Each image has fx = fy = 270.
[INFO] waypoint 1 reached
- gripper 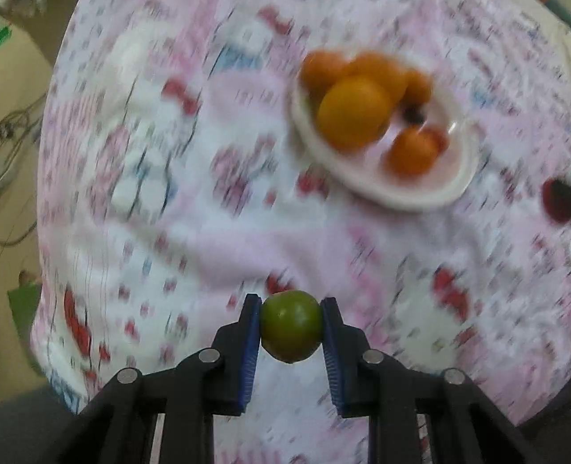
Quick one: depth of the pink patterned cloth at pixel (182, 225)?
It's roughly 7.3 inches from the lens.

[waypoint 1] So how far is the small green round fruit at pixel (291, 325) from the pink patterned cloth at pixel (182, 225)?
4.6 inches

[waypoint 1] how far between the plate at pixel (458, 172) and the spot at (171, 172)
approx 10.3 inches

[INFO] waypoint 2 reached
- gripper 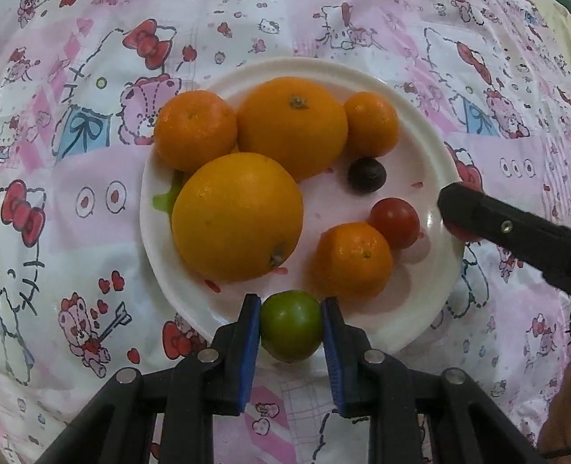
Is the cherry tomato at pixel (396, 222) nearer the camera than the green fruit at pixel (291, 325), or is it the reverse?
The green fruit sits closer.

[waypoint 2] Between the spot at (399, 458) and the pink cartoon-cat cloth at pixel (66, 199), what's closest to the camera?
The spot at (399, 458).

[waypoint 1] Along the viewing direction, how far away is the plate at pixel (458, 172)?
I'd say 9.1 inches.

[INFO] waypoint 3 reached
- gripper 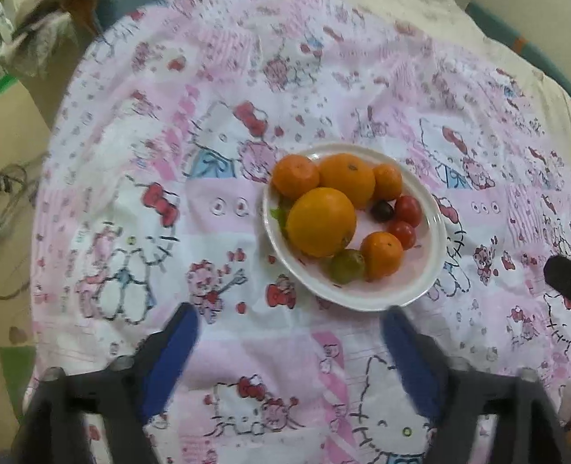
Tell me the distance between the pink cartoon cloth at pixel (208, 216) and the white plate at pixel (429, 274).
approx 8.7 inches

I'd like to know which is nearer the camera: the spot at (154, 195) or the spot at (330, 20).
It looks like the spot at (154, 195) is nearer.

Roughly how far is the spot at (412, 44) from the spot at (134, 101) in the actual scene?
Just about 20.8 inches.

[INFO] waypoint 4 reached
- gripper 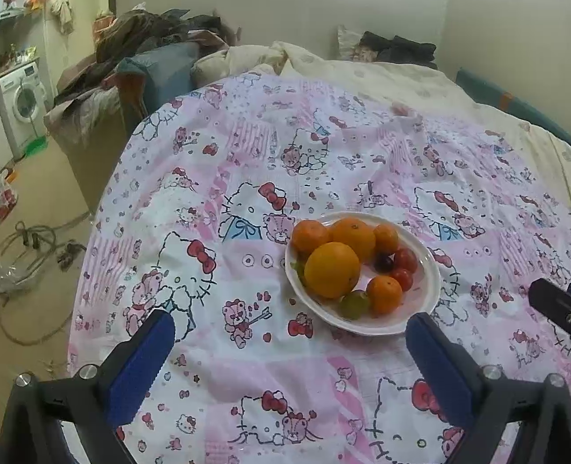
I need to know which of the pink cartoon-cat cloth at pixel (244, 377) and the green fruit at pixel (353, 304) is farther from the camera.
That would be the green fruit.

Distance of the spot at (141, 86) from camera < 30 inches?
Yes.

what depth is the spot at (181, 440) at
The camera is 6.4 inches from the spot at (181, 440).

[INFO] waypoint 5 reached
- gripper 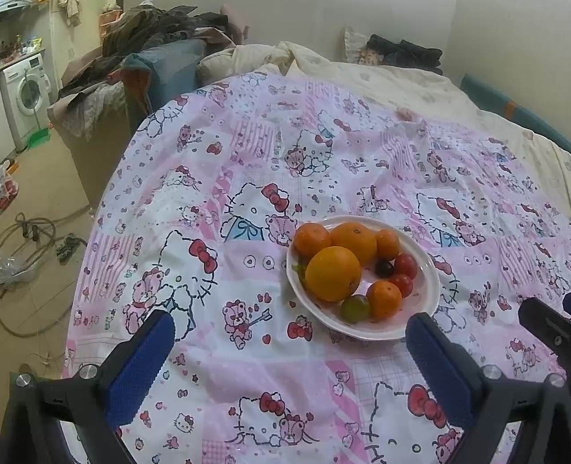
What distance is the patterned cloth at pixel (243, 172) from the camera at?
It's 18.1 inches away.

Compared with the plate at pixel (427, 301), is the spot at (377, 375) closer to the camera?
Yes.

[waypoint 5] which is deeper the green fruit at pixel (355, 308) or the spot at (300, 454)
The green fruit at pixel (355, 308) is the more distant one.

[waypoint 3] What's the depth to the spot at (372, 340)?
That's 9.0 inches.

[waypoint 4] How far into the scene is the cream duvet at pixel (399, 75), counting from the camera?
It's roughly 43.0 inches from the lens.

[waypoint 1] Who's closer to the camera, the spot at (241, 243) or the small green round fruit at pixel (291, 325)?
Going with the small green round fruit at pixel (291, 325).

